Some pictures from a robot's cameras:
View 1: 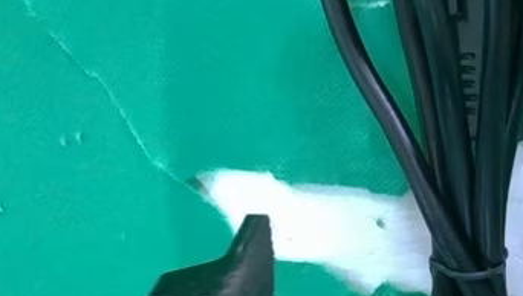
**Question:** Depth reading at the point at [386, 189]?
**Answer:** It's roughly 192 mm from the lens.

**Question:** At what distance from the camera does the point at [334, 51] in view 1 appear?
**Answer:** Estimated at 195 mm.

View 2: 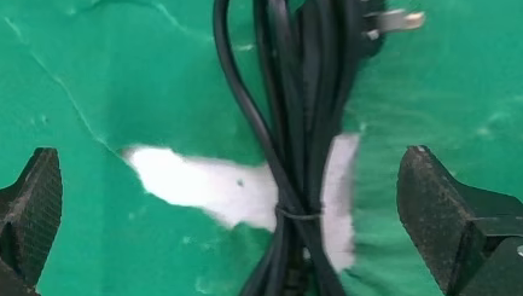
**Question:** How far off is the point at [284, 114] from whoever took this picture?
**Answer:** It's about 212 mm away.

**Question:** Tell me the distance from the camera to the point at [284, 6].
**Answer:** Close to 198 mm.

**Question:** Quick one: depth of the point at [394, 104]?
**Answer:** Approximately 223 mm.

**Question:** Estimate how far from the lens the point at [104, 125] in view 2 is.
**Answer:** It's roughly 242 mm from the lens.

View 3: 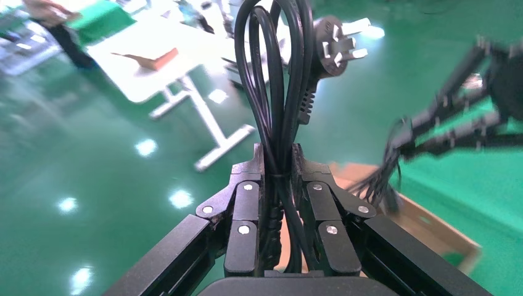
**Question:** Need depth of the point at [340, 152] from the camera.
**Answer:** 1279 mm or so.

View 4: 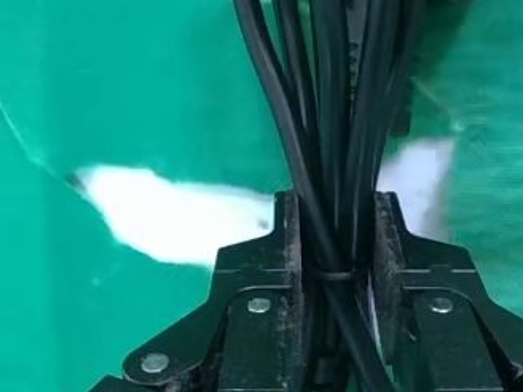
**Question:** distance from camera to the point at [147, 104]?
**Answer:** The camera is 208 mm from the point at [147, 104].

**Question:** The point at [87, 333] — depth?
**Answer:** It's about 225 mm away.

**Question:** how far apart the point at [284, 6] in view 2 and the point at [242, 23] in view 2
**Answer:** About 35 mm, straight-line.

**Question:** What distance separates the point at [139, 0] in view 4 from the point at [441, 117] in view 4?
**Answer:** Estimated: 92 mm.

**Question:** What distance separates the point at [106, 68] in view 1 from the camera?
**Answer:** About 227 mm from the camera.

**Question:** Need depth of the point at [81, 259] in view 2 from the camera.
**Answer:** I'd say 252 mm.

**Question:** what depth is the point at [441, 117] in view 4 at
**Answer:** 187 mm or so.

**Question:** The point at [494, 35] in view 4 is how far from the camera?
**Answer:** I'd say 181 mm.

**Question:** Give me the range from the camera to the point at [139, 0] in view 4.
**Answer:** That's 204 mm.

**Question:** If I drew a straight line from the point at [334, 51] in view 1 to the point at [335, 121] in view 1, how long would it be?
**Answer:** Just about 20 mm.

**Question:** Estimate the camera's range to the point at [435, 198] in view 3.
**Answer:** Looks like 531 mm.

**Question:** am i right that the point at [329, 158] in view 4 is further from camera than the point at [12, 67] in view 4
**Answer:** no

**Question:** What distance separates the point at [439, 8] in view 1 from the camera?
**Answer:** About 143 mm.

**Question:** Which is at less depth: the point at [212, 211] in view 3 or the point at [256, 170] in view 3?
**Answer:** It's the point at [212, 211] in view 3.

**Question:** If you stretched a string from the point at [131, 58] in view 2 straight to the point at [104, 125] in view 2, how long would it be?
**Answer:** That's roughly 34 mm.

